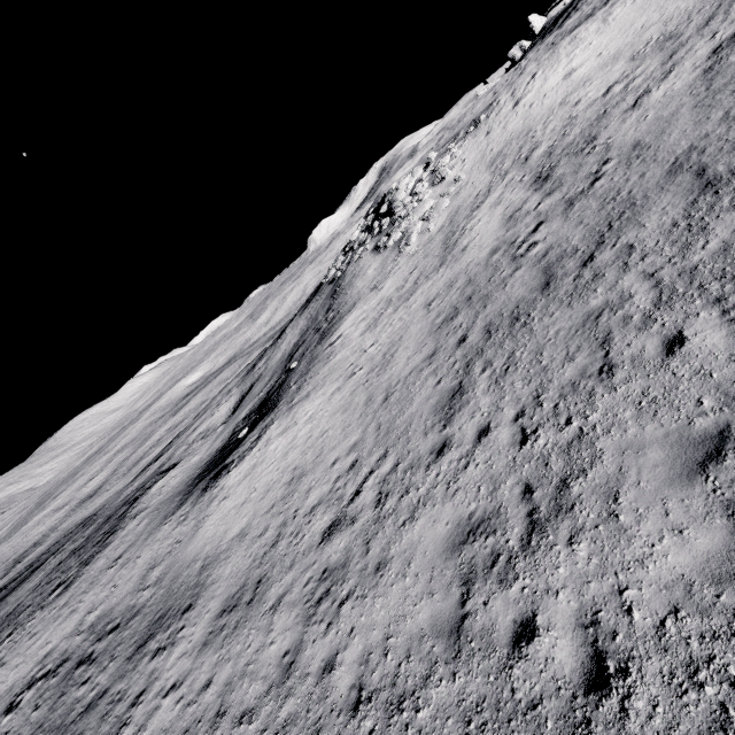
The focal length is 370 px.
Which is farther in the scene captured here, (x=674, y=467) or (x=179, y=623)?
(x=179, y=623)

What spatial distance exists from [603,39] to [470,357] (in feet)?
71.1

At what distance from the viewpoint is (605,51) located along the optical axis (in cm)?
1864

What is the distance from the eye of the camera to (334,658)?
24.1 feet

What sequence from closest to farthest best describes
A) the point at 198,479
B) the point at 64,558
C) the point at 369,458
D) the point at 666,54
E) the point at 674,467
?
the point at 674,467
the point at 369,458
the point at 666,54
the point at 198,479
the point at 64,558

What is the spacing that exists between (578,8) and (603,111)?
3861 centimetres

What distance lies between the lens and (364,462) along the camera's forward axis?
450 inches

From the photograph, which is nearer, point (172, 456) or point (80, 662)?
point (80, 662)

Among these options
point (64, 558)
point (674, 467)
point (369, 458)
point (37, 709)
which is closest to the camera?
point (674, 467)

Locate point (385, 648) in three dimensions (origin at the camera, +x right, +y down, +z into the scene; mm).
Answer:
(329, 5187, 6789)

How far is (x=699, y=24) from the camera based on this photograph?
14.3 meters

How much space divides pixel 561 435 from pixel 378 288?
16.1m

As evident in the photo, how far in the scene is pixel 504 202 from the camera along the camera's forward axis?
16594 mm

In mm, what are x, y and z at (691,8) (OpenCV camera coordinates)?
(13815, -15282, 15648)

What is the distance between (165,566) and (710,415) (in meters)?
18.4

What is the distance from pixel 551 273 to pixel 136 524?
26310 mm

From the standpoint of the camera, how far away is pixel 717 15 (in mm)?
13891

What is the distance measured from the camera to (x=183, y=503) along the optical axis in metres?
19.2

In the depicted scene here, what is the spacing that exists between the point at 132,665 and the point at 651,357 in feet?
55.1

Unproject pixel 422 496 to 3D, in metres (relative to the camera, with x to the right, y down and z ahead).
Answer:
(1.32, 3.12, 8.87)

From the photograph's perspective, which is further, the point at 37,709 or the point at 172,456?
the point at 172,456

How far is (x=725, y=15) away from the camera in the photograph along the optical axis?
44.3 feet

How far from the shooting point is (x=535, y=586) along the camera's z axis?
5.85 metres
